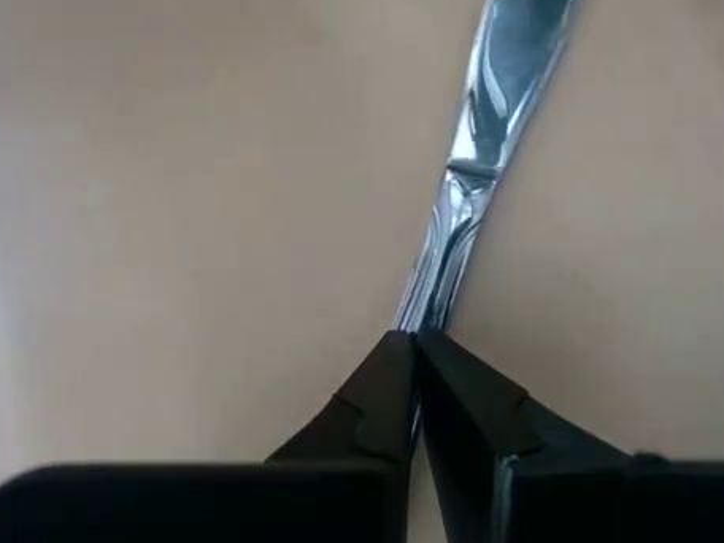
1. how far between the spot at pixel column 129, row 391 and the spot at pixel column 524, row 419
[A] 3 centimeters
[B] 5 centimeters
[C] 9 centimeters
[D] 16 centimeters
[C]
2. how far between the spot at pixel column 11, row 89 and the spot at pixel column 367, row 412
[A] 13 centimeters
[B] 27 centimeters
[A]
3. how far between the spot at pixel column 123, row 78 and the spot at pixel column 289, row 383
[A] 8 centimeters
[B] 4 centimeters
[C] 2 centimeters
[A]
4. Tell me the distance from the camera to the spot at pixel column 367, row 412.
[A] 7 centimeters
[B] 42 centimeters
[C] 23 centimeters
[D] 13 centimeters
[A]
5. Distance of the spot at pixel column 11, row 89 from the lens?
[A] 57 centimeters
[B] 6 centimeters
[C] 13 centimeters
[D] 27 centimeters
[C]
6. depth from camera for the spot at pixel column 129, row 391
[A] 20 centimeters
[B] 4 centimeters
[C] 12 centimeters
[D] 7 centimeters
[C]
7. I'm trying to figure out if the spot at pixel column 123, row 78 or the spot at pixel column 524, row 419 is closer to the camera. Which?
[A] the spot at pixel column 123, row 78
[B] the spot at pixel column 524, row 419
[B]
